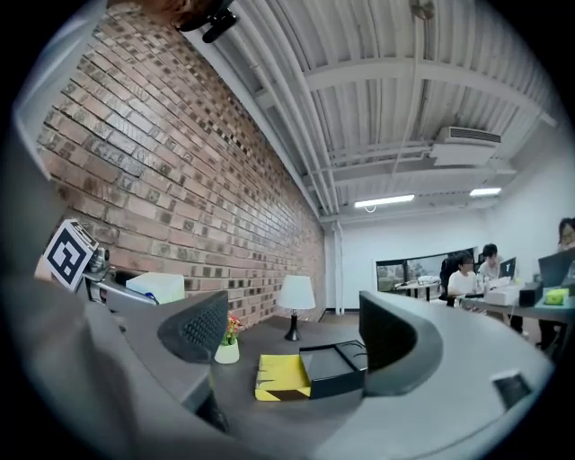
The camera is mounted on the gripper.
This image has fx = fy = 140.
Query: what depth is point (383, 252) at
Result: About 3.169 metres.
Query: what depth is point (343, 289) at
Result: About 3.296 metres.
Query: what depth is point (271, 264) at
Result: About 1.104 metres.
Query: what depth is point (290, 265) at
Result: About 1.459 metres.
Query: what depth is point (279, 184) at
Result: About 1.407 metres.
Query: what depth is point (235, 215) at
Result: About 0.778 metres.
